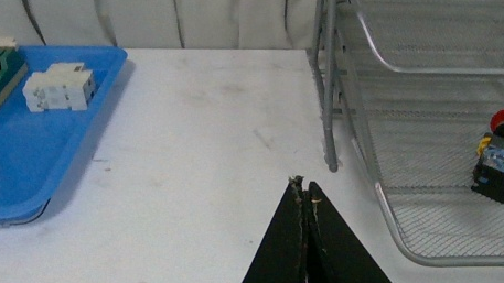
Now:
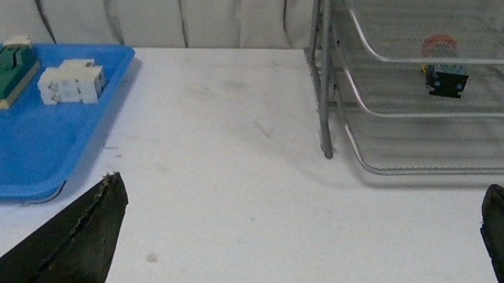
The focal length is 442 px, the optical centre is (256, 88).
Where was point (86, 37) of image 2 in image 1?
[77, 39]
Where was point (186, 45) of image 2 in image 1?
[182, 46]
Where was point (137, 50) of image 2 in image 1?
[130, 51]
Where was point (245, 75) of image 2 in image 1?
[244, 78]
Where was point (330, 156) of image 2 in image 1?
[335, 170]
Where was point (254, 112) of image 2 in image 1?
[253, 120]
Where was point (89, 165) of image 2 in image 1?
[76, 180]
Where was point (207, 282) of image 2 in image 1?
out of view
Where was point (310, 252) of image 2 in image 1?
hidden
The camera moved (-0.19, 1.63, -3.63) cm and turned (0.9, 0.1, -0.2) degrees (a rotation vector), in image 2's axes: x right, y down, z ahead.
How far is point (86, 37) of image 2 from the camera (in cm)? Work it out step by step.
Same point in image 1: (77, 39)
Lens distortion: small
With the camera's turn undone = (77, 39) rotated by (-0.9, -0.1, 0.2) degrees = (77, 45)
Parallax in x = 77 - 86 = -9 px, too small to triangulate
Estimated depth ≈ 73.5 cm
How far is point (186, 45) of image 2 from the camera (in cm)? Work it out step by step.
Same point in image 1: (182, 46)
Lens distortion: small
With the camera's turn undone = (182, 46) rotated by (-0.9, -0.1, 0.2) degrees = (181, 53)
Parallax in y = 53 - 45 = 8 px, too small to triangulate
Estimated depth ≈ 75.5 cm
